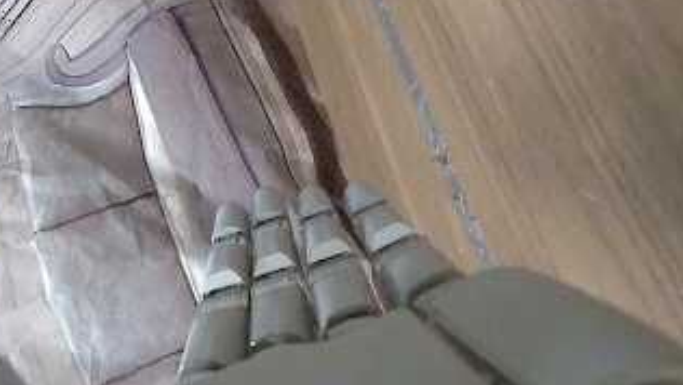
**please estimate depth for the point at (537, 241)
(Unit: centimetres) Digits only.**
24.3

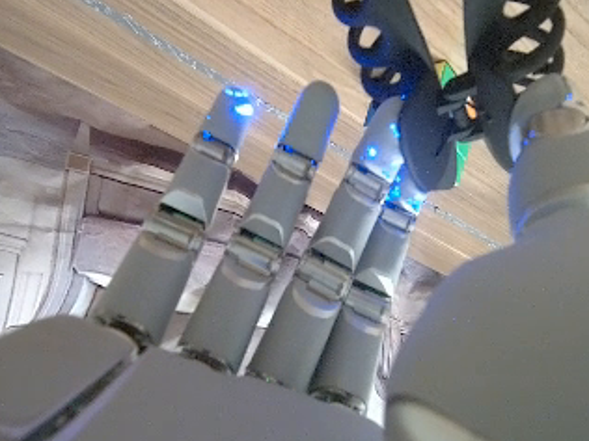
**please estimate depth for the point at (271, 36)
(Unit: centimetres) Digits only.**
32.0

